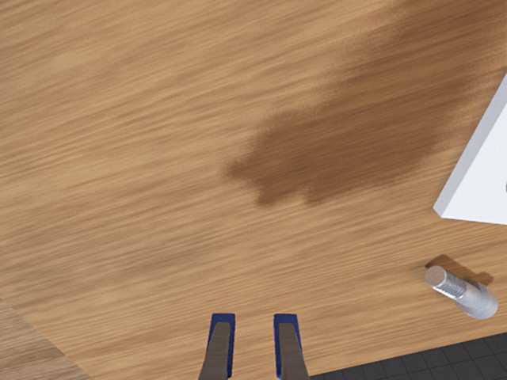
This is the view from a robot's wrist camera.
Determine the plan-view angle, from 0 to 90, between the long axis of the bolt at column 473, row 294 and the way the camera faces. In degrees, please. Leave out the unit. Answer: 51
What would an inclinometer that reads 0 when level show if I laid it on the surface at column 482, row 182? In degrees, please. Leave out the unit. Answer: 0
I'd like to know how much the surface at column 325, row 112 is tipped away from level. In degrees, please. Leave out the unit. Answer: 0
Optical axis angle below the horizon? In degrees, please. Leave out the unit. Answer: 58
